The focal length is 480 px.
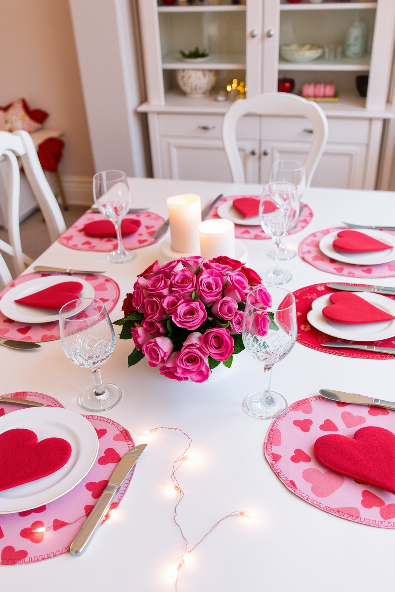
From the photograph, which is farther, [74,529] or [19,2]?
[19,2]

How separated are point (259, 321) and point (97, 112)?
2.38 m

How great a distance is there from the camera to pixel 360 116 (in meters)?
2.39

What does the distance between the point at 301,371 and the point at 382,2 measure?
82.3 inches

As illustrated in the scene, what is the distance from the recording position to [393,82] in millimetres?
2367

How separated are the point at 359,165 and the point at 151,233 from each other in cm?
162

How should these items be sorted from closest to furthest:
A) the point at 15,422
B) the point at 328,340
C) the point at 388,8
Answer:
the point at 15,422
the point at 328,340
the point at 388,8

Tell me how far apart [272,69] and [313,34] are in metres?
0.41

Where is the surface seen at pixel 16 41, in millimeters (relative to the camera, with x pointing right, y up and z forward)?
(-1124, 1579, 2977)

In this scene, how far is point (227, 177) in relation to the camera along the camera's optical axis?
9.12ft

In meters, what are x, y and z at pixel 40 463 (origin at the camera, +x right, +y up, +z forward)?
(-0.22, -0.23, 0.66)

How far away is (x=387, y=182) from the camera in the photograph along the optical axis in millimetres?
2576

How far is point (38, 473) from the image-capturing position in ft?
2.12

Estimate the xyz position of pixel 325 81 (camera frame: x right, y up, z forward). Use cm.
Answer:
(72, 121, 271)

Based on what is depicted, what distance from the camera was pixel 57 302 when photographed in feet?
3.31

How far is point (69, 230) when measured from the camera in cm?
139

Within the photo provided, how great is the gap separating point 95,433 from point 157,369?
188 millimetres

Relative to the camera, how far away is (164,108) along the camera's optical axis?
8.59 ft

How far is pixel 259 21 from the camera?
2342mm

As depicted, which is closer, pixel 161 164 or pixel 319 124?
pixel 319 124

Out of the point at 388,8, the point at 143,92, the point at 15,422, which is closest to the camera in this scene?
the point at 15,422

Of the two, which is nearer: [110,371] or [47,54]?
[110,371]

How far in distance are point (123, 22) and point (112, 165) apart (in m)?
0.74
